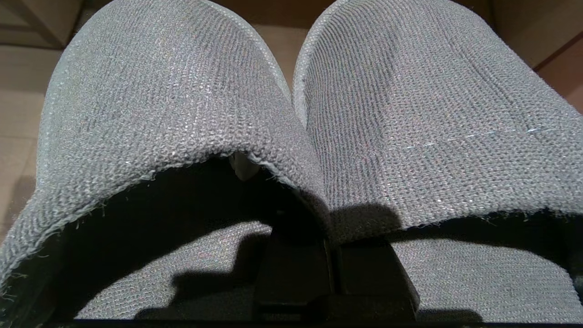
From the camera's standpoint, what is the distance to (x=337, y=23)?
0.129 m

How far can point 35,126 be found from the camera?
686 mm

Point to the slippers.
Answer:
[291, 114]

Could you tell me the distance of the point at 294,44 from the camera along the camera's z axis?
774 millimetres
